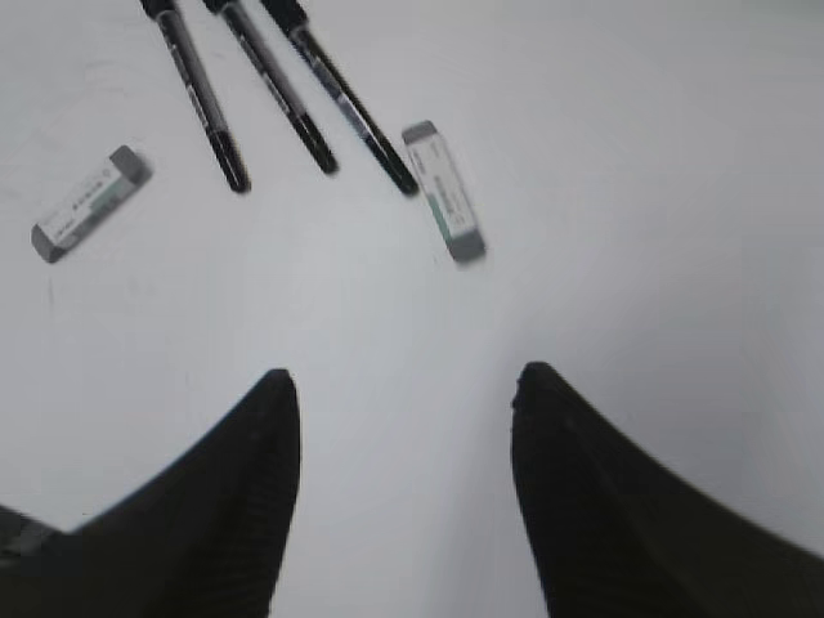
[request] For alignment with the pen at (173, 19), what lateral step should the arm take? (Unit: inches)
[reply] left by 4.0 inches
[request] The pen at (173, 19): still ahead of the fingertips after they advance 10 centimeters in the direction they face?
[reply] yes
